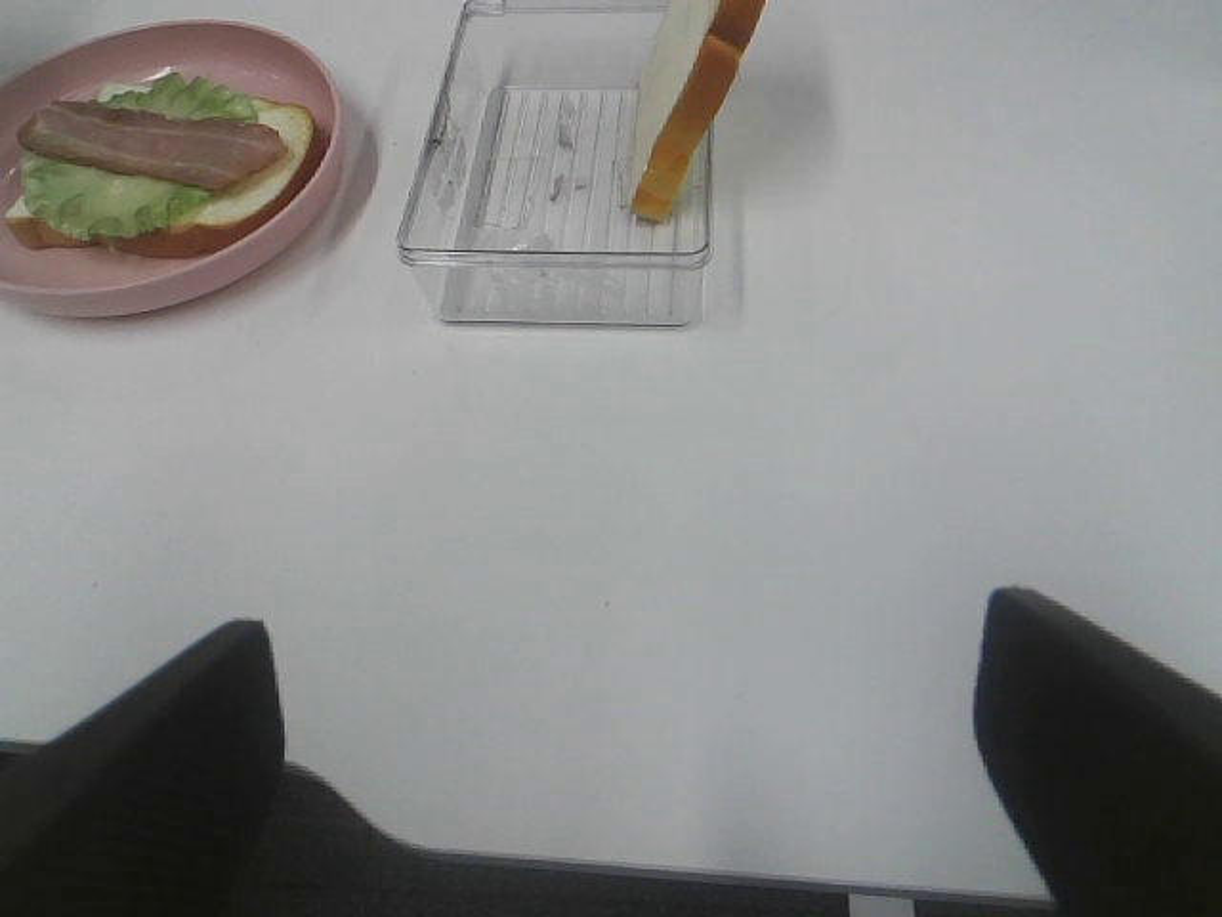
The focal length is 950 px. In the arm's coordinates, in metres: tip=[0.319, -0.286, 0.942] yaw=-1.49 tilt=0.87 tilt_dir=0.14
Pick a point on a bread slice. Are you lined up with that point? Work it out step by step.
Bread slice: at (701, 39)
Spot straight below the gripper: (633, 842)
Offset right in the picture ≈ 0.033 m
Offset up in the picture ≈ 0.290 m
Picture right, in the arm's axes = (cos(yaw), sin(yaw)) = (cos(-1.49), sin(-1.49)) = (0.081, -0.997)
Picture up, in the arm's axes = (-sin(yaw), cos(yaw)) = (0.997, 0.081)
Move = offset right × picture right + offset up × picture up = 0.033 × (0.081, -0.997) + 0.290 × (0.997, 0.081) = (0.292, -0.009) m
New position = tip + move = (0.319, -0.286) + (0.292, -0.009) = (0.611, -0.295) m
Distance to move = √(0.292² + (-0.009)²) = 0.292 m
Lined up (within 0.02 m)? 0.292 ≥ 0.02, so no
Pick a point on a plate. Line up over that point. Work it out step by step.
Plate: at (58, 281)
Spot straight below the gripper: (633, 842)
Offset right in the picture ≈ -0.265 m
Offset up in the picture ≈ 0.245 m
Picture right, in the arm's axes = (cos(yaw), sin(yaw)) = (cos(-1.49), sin(-1.49)) = (0.081, -0.997)
Picture up, in the arm's axes = (-sin(yaw), cos(yaw)) = (0.997, 0.081)
Move = offset right × picture right + offset up × picture up = -0.265 × (0.081, -0.997) + 0.245 × (0.997, 0.081) = (0.223, 0.284) m
New position = tip + move = (0.319, -0.286) + (0.223, 0.284) = (0.542, -0.002) m
Distance to move = √(0.223² + 0.284²) = 0.361 m
Lined up before the move (within 0.02 m)? 0.361 ≥ 0.02, so no
